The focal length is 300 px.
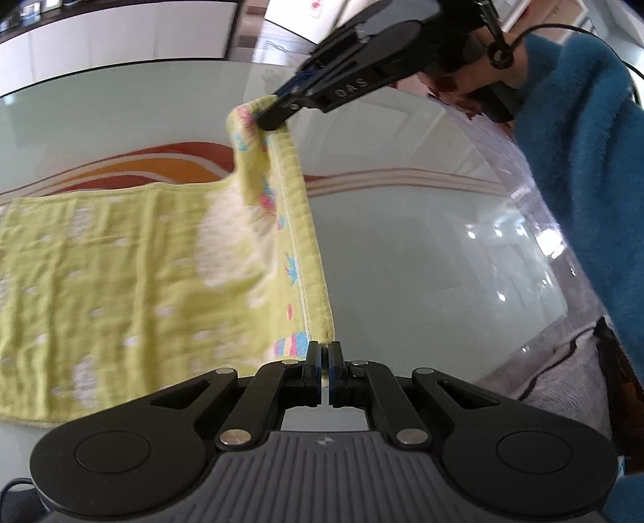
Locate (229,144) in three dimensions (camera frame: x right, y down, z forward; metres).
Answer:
(-0.126, -0.176, 0.347)

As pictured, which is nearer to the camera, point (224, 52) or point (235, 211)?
point (235, 211)

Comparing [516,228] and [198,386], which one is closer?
[198,386]

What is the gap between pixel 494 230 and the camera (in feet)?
1.647

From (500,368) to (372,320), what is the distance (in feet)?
0.680

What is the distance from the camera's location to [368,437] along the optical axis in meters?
0.060

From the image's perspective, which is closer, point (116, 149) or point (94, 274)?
point (94, 274)

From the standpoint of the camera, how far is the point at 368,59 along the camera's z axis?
0.423 ft

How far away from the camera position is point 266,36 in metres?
1.739

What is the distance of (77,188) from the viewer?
0.781 feet

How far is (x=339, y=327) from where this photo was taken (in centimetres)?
28.8

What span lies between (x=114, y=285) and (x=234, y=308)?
0.114 m

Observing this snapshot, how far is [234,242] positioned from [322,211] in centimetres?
11.7

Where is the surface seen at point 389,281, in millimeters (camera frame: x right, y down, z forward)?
(72, 1, 339)

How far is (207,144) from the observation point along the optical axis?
1.099ft

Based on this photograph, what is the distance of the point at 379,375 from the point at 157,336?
0.658ft

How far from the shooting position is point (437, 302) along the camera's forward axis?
1.161 feet

